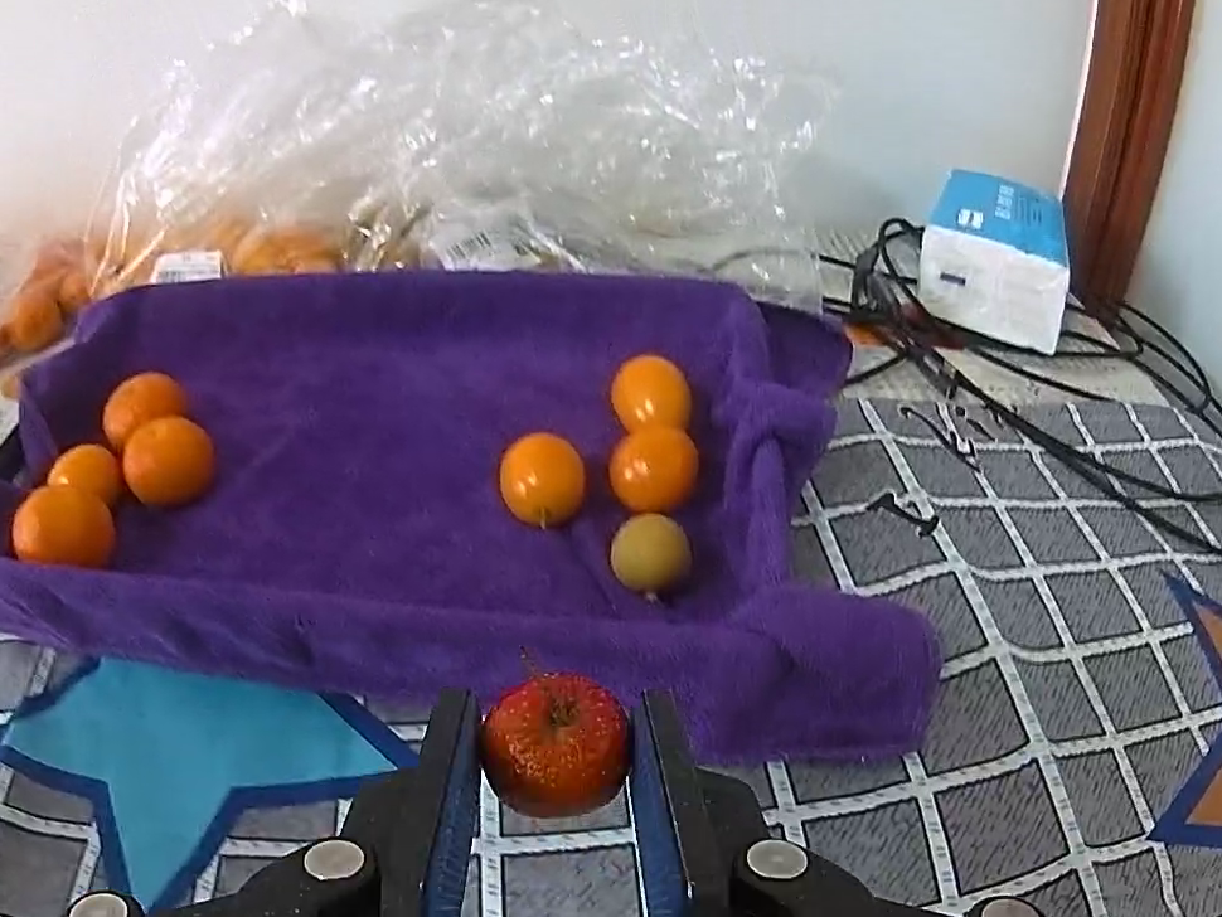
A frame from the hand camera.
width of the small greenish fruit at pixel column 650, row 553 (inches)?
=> Roughly 1.0 inches.
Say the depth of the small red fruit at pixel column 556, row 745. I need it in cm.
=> Maybe 11.0 centimeters.
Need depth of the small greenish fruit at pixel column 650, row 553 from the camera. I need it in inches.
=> It's roughly 9.8 inches from the lens.
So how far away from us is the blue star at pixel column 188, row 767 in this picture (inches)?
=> About 8.7 inches.
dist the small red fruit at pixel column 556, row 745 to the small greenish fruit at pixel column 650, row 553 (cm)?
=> Approximately 14.3 centimeters.
